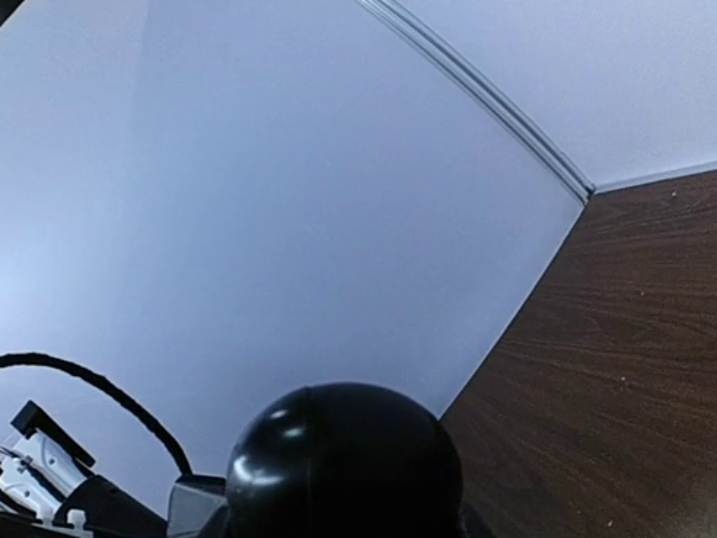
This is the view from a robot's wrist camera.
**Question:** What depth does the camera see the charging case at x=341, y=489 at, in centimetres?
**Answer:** 7.3 centimetres

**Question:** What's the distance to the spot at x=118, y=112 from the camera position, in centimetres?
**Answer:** 64.9 centimetres

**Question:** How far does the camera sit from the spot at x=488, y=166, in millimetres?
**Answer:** 778 millimetres

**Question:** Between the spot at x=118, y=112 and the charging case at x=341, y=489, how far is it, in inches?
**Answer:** 28.6 inches

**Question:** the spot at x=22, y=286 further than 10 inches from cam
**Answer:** yes

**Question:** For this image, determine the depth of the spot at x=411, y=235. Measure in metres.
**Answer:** 0.746 metres

